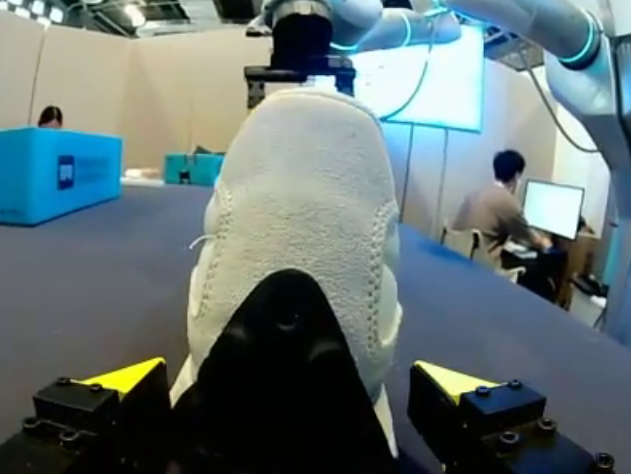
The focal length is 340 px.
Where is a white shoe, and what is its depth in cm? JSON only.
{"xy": [303, 199], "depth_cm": 8.8}
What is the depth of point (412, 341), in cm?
20.7
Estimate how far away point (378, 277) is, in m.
0.09
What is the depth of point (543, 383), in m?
0.15
